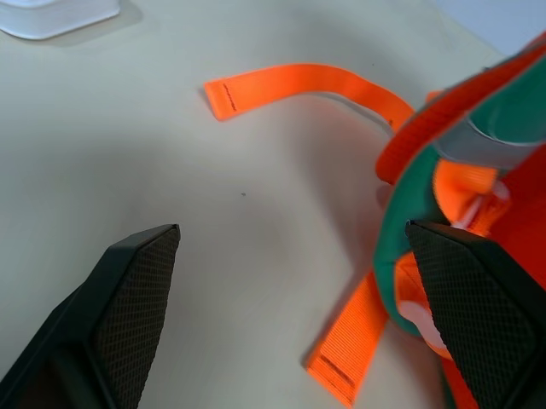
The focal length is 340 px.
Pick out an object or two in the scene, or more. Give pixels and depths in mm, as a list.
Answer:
- backpack straps (298, 84): 242 mm

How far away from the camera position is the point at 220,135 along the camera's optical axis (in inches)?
7.86

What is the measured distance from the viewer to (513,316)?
0.197 feet

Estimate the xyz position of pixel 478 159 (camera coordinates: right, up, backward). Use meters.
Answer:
(0.074, 0.016, -0.118)

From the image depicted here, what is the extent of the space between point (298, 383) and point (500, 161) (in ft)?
0.379

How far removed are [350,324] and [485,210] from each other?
0.077 metres

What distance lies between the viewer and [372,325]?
0.163m

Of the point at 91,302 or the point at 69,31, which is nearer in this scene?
the point at 91,302

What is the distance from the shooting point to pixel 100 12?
0.219m

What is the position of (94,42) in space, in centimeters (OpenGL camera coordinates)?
(-10.7, 10.0, -20.4)

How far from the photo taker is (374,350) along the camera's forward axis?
0.518 feet

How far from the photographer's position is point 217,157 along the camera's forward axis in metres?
0.190

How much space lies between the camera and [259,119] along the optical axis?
218 millimetres

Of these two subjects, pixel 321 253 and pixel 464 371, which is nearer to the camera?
pixel 464 371

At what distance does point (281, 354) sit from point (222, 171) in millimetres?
97

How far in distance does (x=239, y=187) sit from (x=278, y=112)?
2.89 inches

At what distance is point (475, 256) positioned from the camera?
0.071 meters
